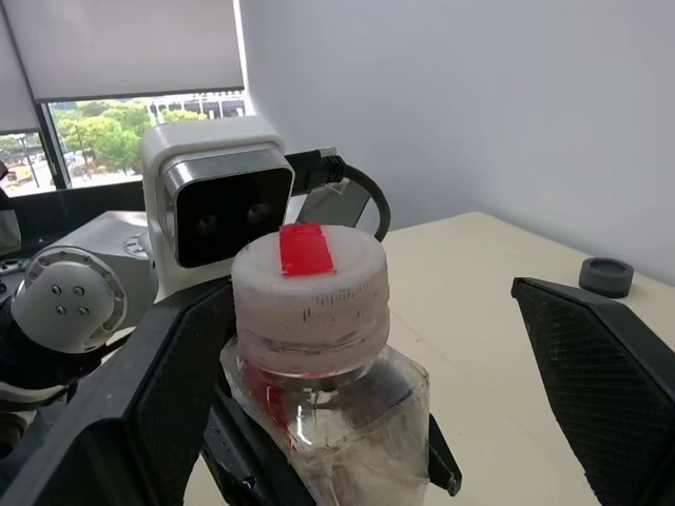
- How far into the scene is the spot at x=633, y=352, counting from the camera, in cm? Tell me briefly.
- Maybe 6.5 cm.
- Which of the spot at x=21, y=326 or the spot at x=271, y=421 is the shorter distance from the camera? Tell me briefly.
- Going with the spot at x=271, y=421.
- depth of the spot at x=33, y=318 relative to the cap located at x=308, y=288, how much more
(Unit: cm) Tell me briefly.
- By about 11.9 cm.
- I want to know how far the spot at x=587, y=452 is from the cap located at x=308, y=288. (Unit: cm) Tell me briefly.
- Just about 5.9 cm.
